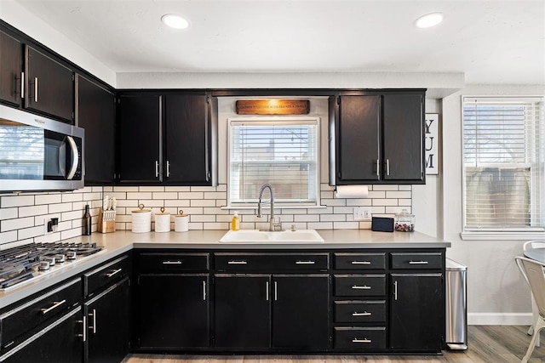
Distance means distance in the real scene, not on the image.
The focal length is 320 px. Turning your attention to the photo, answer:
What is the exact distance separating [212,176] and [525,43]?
2619 millimetres

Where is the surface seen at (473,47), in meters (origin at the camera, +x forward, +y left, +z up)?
(2.34, -1.48, 0.99)

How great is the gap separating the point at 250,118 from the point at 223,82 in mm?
444

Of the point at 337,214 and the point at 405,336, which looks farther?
the point at 337,214

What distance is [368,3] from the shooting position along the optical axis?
5.78 feet

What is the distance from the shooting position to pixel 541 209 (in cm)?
321

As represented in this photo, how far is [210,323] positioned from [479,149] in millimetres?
3058

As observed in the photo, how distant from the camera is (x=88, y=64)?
2.43 metres

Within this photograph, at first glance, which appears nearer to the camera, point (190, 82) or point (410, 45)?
point (410, 45)

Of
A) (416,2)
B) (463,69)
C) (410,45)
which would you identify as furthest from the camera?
(463,69)

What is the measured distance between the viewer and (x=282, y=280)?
2467mm

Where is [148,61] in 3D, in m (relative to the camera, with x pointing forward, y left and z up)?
(2.59, 1.01, 0.98)

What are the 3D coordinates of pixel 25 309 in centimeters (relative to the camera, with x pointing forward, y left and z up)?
(143, 111, -57)

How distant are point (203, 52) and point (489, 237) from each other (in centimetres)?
319

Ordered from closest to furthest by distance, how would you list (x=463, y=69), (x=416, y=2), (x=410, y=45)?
(x=416, y=2) → (x=410, y=45) → (x=463, y=69)

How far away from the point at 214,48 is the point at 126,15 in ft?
2.05

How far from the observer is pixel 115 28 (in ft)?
6.74

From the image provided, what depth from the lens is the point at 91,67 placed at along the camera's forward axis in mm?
2475

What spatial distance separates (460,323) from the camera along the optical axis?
2.58m

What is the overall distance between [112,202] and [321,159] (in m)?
2.03

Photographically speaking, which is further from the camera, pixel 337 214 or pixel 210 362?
pixel 337 214

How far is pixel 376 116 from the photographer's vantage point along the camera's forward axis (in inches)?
110

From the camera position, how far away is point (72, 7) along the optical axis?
1812mm
